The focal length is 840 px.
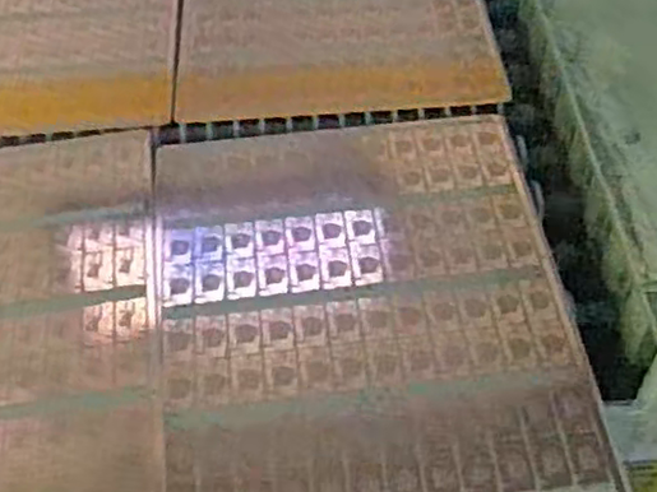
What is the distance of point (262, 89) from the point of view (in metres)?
0.78

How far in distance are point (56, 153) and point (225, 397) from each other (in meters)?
0.29

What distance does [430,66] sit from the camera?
0.78 metres

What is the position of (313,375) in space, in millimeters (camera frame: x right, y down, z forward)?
(-11, 90, 586)

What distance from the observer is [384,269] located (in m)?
0.64

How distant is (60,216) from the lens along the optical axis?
26.90 inches

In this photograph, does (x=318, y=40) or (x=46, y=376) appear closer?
(x=46, y=376)

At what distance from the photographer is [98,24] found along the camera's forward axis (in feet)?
2.75

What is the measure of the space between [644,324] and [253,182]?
0.33 m

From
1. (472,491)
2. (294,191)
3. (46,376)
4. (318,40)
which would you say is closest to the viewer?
(472,491)

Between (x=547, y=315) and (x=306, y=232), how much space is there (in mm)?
195

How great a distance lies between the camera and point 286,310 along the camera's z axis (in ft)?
2.03

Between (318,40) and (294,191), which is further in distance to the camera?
(318,40)

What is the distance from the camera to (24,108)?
771 millimetres

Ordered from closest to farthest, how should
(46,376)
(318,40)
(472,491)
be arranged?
(472,491), (46,376), (318,40)

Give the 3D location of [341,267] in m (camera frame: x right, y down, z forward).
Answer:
(0.010, 0.016, 0.643)

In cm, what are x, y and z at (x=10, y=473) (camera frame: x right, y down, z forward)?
(-20.5, 14.7, 54.9)

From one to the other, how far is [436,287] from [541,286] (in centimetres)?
7.8

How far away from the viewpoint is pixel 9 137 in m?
0.75

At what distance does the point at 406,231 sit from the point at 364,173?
71 mm

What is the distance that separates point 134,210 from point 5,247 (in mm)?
104

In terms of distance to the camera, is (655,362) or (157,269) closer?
(655,362)

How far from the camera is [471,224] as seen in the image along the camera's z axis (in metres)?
0.67
